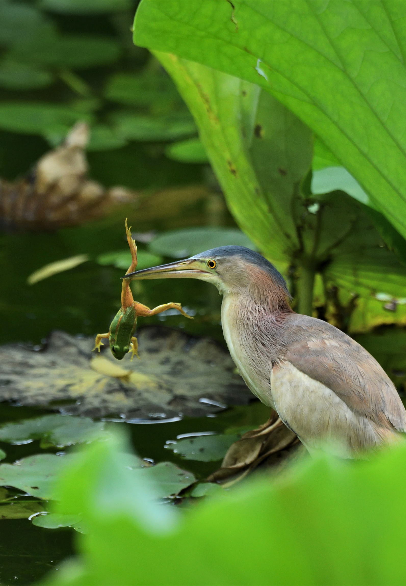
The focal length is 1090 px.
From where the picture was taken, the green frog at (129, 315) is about 61.4 cm away.
